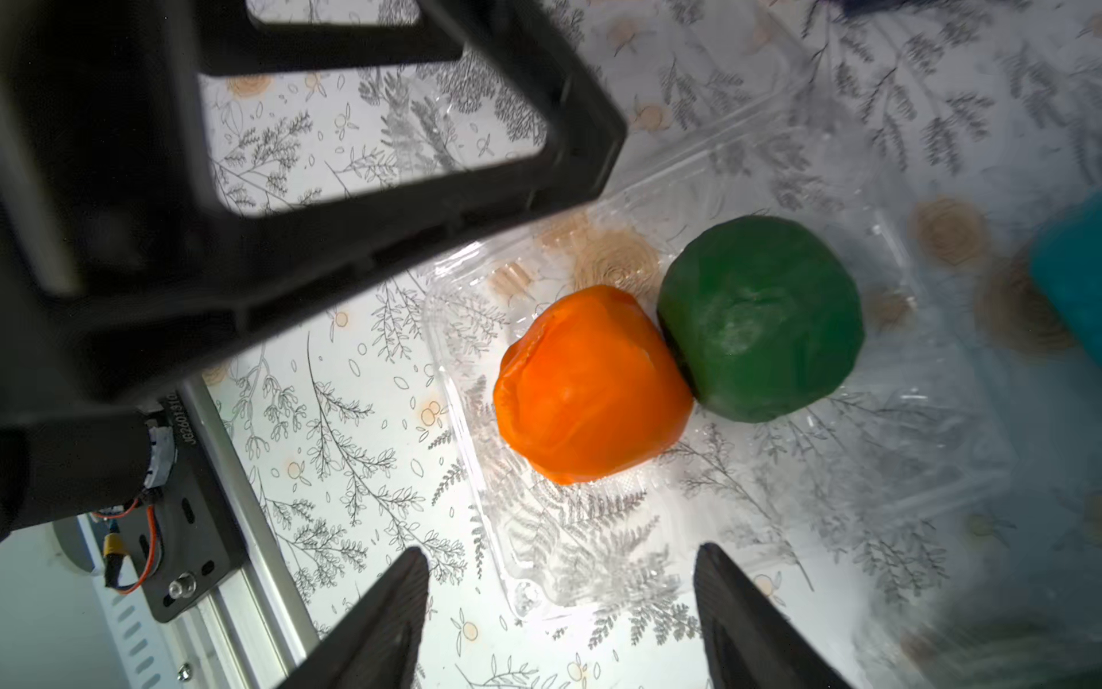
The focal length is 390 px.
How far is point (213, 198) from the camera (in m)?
0.04
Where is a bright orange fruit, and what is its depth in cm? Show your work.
Location: (591, 391)
Opposite edges: (501, 433), (666, 347)
Size in pixels = sqrt((666 - 501)^2 + (433 - 347)^2) = 186 px
Physical size ≈ 6.4 cm
Distance = focal length * physical size / size in pixels = 390 * 6.4 / 186 = 13.4 cm
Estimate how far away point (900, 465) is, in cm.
16.5
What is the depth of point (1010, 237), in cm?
16.2
